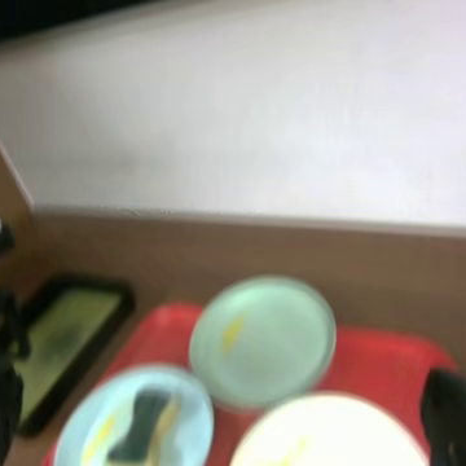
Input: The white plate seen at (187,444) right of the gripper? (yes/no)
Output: No
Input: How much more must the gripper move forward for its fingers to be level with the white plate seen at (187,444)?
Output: 10 in
